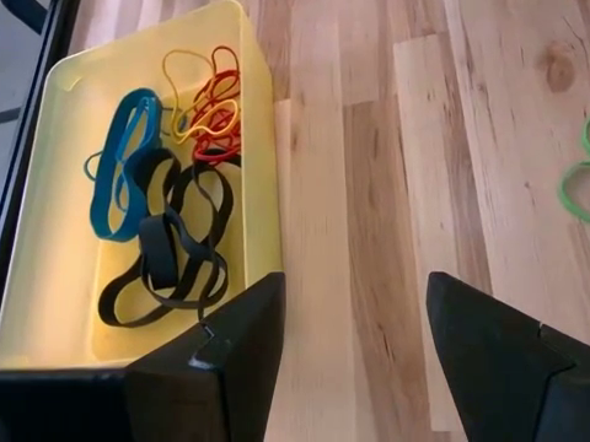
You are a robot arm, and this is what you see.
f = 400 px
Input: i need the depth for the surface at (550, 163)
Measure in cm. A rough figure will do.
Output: 24 cm
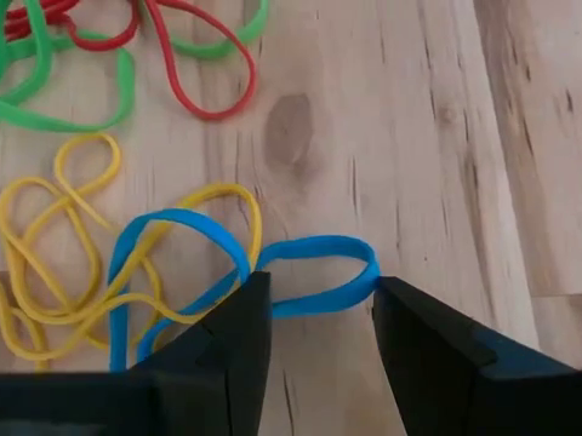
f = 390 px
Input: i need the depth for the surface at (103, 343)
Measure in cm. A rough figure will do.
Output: 12 cm
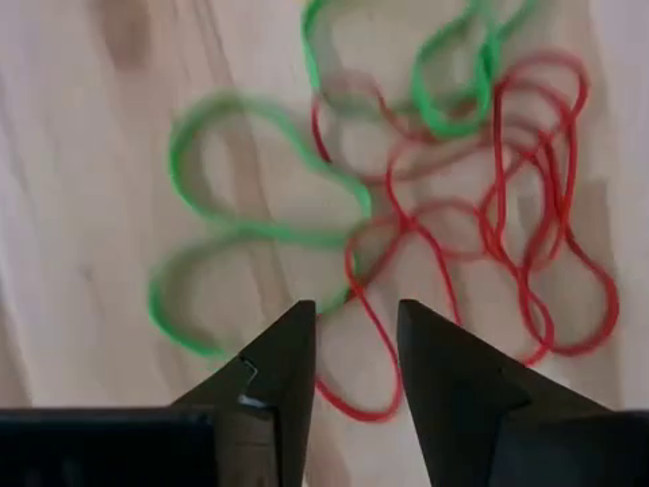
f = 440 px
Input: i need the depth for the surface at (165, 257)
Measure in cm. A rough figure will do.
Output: 15 cm
